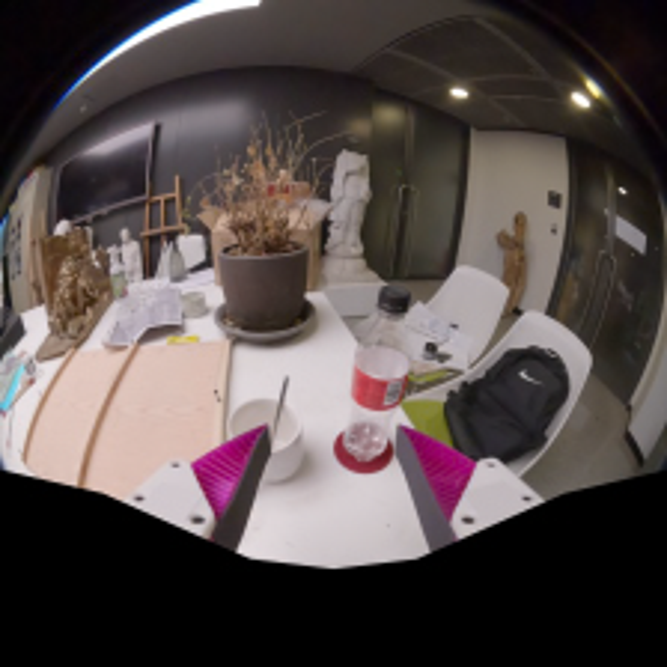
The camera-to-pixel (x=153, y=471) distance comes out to 10 inches.
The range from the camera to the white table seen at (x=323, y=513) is 10 inches.
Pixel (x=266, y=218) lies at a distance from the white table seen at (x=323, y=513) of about 23 inches.
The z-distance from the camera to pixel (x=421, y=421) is 30 inches.
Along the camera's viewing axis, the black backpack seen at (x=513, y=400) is 24 inches out.
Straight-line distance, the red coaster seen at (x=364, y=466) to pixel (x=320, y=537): 5 inches.
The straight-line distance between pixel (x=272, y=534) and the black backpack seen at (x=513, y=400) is 28 inches.
